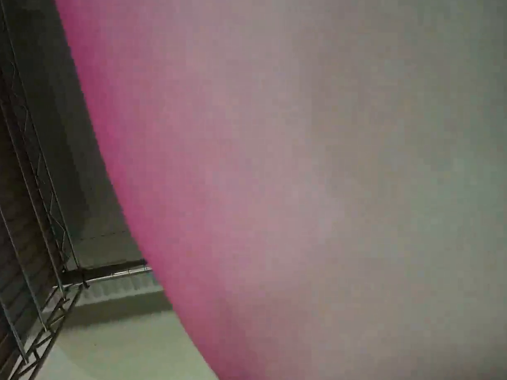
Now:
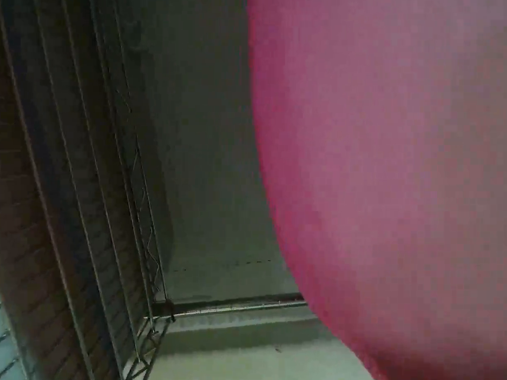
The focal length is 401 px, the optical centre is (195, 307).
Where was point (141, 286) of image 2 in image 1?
[47, 258]
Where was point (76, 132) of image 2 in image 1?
out of view
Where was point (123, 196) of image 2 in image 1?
[18, 172]
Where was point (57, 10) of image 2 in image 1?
out of view
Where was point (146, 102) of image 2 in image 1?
[45, 72]
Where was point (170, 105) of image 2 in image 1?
[70, 73]
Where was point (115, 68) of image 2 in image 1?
[0, 39]
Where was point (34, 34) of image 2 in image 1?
out of view
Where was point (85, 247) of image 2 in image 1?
out of view
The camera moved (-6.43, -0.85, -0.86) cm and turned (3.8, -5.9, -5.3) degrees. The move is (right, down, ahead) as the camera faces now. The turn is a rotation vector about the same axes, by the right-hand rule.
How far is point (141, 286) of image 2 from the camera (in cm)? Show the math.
Same point in image 1: (47, 258)
Lens distortion: small
With the camera's turn undone = (47, 258) rotated by (-3.8, 5.9, 5.3) degrees = (97, 275)
Parallax in x = 97 - 141 = -44 px
Pixels from centre = 97 - 195 = -98 px
Depth = (focal length · move right - pixels from centre · move ahead) / parallax = (401 · (-6.43) - (-98) · (-0.86)) / (-44) = (-2578.43 - 84.28) / (-44) = -2662.71 / (-44) = 60.5 cm
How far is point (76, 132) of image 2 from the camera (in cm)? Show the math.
Same point in image 1: out of view, so can't triangulate
Depth ≈ 41.9 cm
